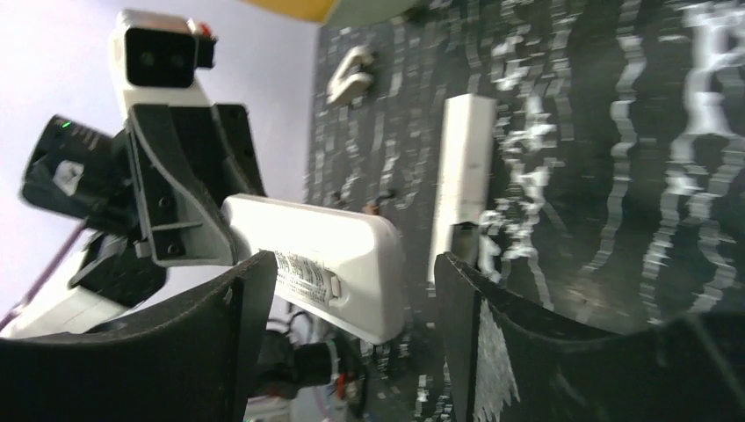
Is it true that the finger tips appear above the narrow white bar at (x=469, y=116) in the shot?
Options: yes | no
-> no
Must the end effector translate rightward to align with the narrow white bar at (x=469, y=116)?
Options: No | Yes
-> Yes
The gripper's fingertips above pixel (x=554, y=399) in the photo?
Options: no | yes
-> yes
